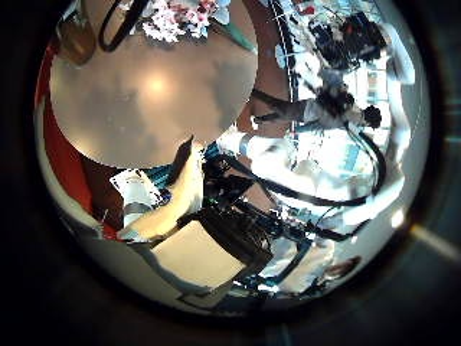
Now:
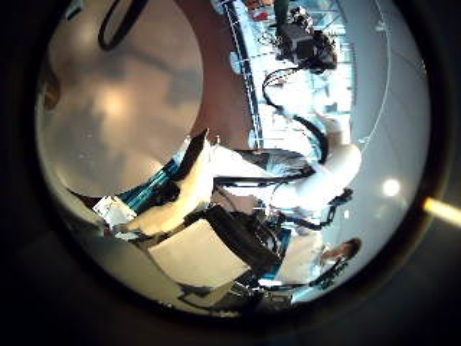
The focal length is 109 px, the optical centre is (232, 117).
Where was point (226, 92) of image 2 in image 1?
[269, 85]
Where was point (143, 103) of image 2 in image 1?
[196, 73]
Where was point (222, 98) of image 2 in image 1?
[264, 91]
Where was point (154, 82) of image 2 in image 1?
[210, 55]
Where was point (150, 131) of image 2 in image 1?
[199, 106]
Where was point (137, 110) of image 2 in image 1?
[188, 80]
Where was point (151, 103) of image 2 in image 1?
[205, 75]
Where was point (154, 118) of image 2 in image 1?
[206, 93]
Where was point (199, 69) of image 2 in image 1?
[254, 51]
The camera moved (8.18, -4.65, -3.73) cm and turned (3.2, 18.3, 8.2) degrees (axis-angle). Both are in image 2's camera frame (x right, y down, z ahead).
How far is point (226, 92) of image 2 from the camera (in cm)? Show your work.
Match in image 1: (269, 85)
Lens distortion: small
With the camera's turn undone = (269, 85) rotated by (-3.2, -18.3, -8.2) degrees = (229, 91)
Disparity in x = 229 - 226 = 3 px, too small to triangulate
Estimated depth ≈ 227.5 cm
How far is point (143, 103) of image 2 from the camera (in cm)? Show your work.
Match in image 1: (196, 73)
Lens distortion: too large to triangulate
Estimated depth ≈ 31.1 cm
